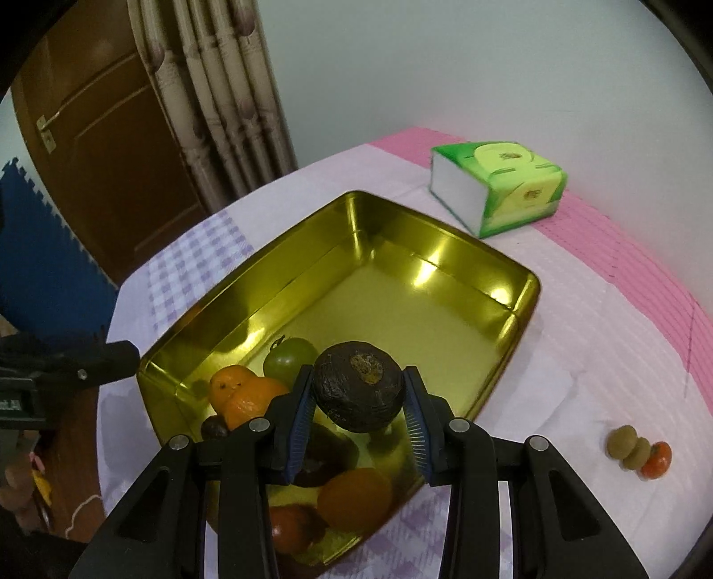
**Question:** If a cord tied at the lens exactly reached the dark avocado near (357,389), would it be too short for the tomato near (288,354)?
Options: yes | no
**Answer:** yes

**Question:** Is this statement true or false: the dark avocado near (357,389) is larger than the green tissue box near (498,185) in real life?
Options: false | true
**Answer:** false

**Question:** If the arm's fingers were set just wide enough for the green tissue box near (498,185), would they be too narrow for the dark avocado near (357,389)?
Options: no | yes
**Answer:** no

